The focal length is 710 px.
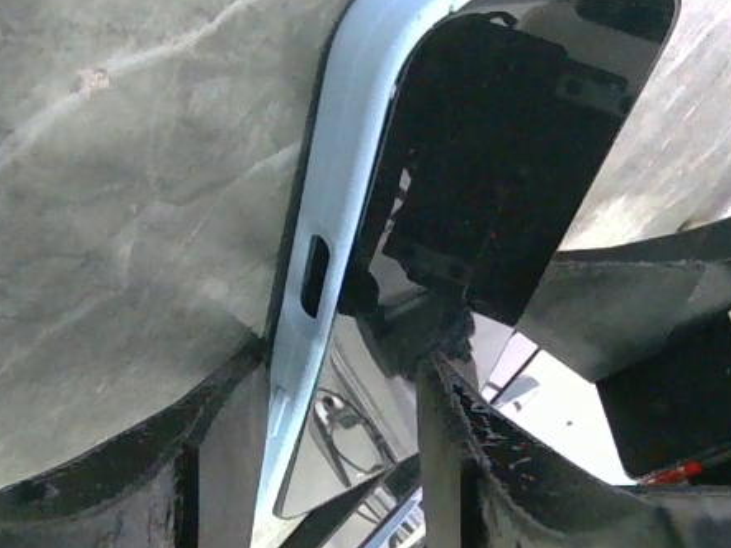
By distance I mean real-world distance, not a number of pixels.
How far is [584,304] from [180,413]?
143mm

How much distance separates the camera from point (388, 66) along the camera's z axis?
9.9cm

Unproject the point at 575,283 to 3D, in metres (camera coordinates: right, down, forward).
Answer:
(0.061, 0.003, 0.205)

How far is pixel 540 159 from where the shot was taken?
0.458ft

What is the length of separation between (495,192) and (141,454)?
0.084 metres

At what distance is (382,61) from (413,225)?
4.0 centimetres

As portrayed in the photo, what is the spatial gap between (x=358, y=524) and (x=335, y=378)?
0.540 feet

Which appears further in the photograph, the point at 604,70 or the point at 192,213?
the point at 604,70

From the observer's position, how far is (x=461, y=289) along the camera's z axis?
6.35 inches

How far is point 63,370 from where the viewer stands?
10.9 centimetres

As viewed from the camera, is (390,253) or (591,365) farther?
(591,365)

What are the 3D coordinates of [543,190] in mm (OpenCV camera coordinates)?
(37, -17, 148)

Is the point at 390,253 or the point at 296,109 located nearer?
the point at 296,109

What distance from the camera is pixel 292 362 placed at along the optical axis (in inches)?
5.76

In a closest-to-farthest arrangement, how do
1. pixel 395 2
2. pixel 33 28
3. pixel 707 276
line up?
pixel 33 28 < pixel 395 2 < pixel 707 276

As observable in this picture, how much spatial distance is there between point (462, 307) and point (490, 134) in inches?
2.08

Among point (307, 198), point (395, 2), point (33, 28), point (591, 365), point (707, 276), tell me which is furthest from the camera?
point (591, 365)

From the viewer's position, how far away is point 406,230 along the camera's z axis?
5.21 inches

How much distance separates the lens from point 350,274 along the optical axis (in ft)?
0.429

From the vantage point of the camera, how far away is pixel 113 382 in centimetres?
12.0

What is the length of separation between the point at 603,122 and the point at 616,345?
0.110m

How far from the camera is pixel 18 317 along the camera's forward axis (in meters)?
0.094

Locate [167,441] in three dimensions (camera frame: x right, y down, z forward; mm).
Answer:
(-26, 22, 92)
